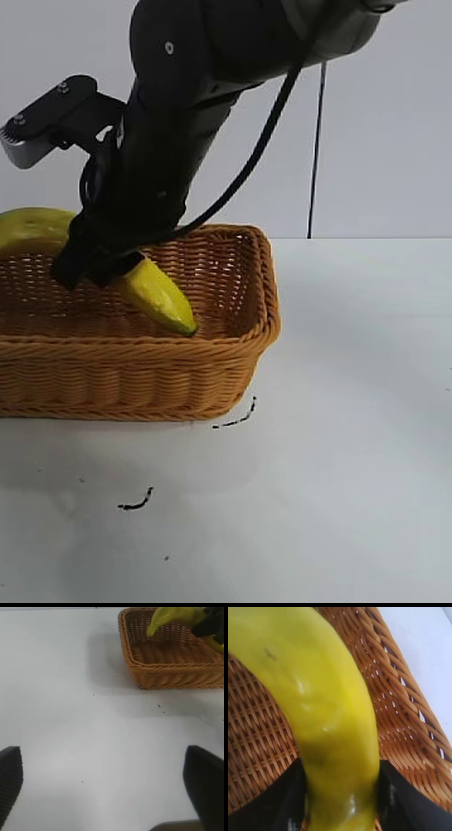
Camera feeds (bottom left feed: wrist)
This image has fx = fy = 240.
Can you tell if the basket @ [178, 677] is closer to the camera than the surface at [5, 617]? yep
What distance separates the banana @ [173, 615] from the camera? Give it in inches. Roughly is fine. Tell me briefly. The distance between the lens and the banana @ [173, 615] is 17 inches.
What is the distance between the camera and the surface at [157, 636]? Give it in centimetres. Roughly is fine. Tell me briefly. The surface at [157, 636] has a depth from the camera of 56 centimetres.
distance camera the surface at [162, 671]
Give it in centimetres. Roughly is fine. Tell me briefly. The surface at [162, 671] appears at a camera distance of 41 centimetres.
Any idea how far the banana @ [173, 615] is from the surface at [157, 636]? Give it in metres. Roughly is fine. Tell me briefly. A string stretched from the banana @ [173, 615] to the surface at [157, 636] would measure 0.13 metres.
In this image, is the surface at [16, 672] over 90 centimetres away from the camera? nope
